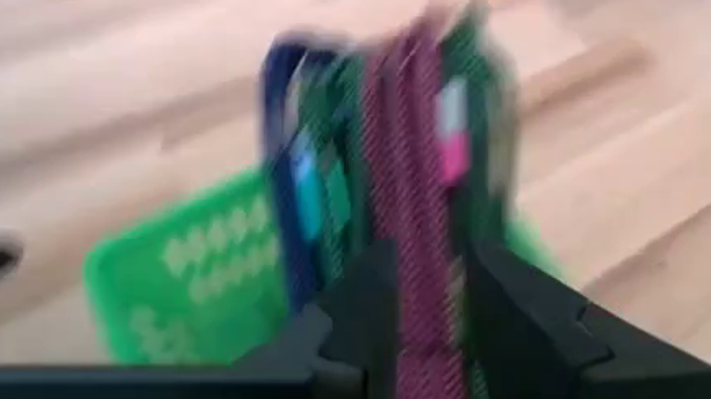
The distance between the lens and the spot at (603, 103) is 246 mm.
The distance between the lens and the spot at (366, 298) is 78 mm.
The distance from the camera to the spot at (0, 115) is 225 mm.
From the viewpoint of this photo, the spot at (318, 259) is 138 mm away.
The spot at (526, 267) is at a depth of 86 mm.
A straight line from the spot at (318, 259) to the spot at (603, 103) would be 179 mm long.
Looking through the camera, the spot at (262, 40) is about 247 mm away.
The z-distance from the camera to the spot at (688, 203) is 229 mm.
